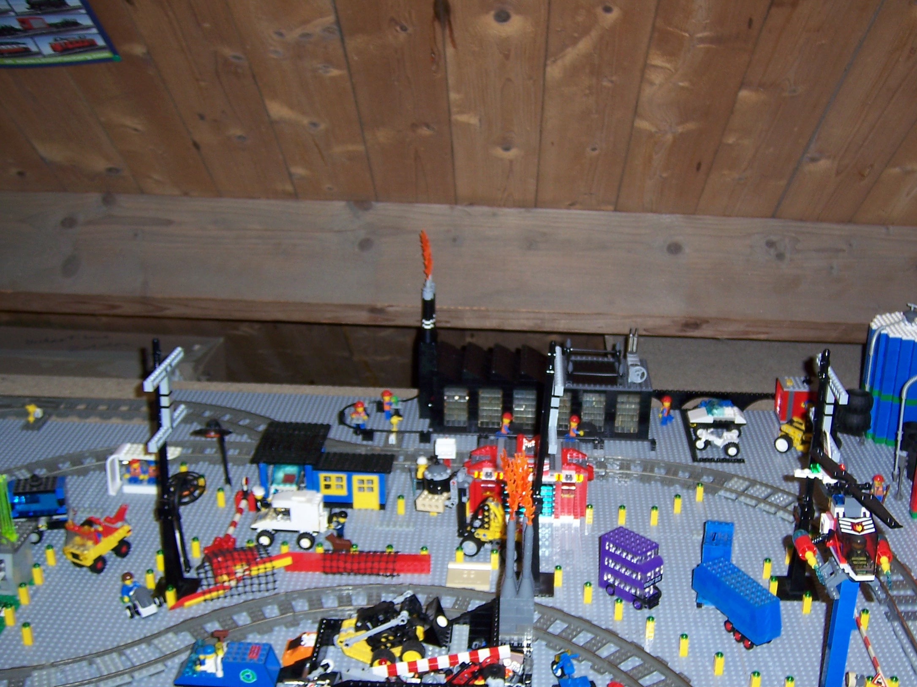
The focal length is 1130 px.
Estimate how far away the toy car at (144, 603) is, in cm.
120.1
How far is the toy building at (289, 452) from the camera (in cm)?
144.9
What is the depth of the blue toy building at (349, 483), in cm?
142.2
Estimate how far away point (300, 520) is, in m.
1.317
